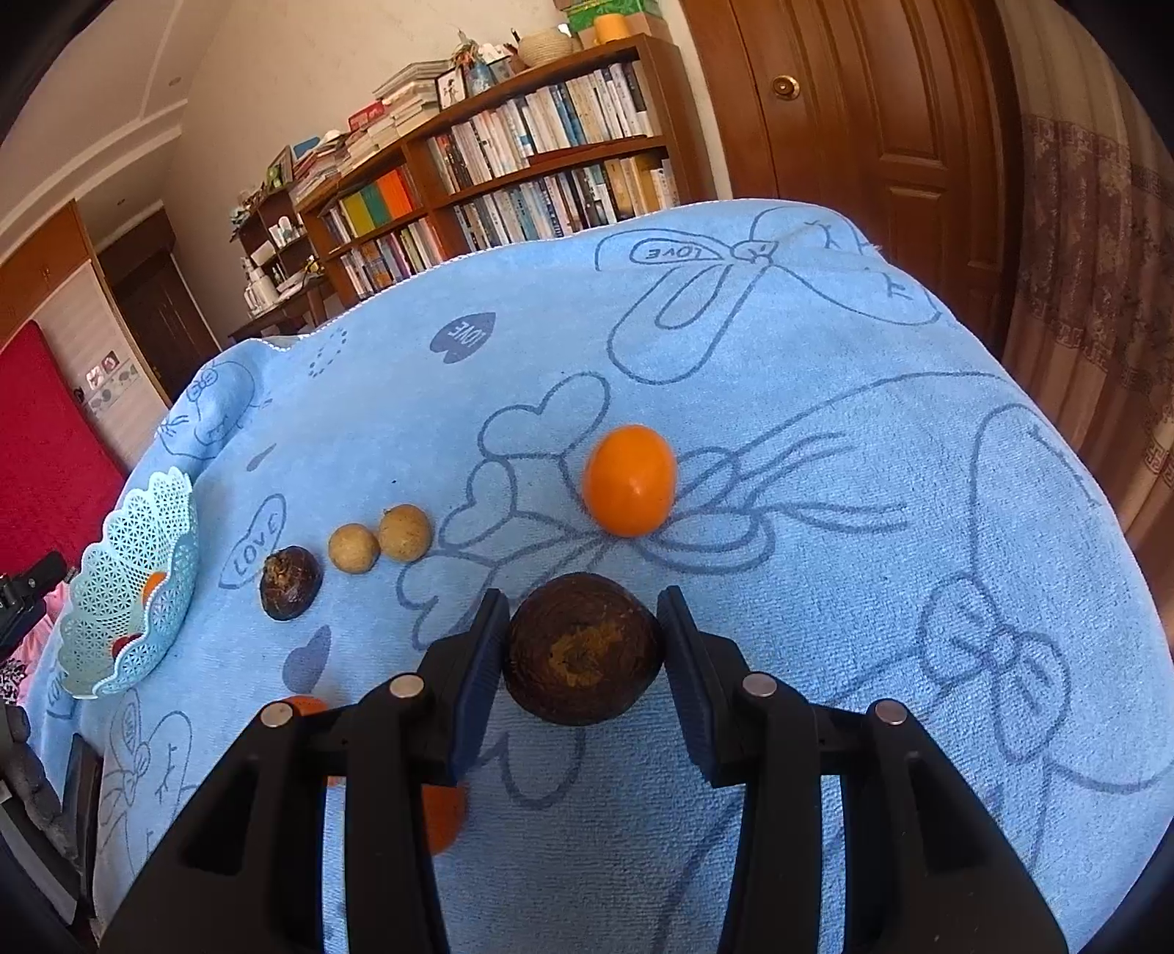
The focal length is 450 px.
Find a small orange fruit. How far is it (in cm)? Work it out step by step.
Location: (630, 481)
Opposite edges: (629, 425), (629, 538)
Span in pixels = 538 - 425 = 113 px
True span: about 4.3 cm
Distance = focal length * true span / span in pixels = 450 * 4.3 / 113 = 17.1 cm
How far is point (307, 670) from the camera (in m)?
0.171
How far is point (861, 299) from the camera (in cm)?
23.7
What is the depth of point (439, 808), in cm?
10.2
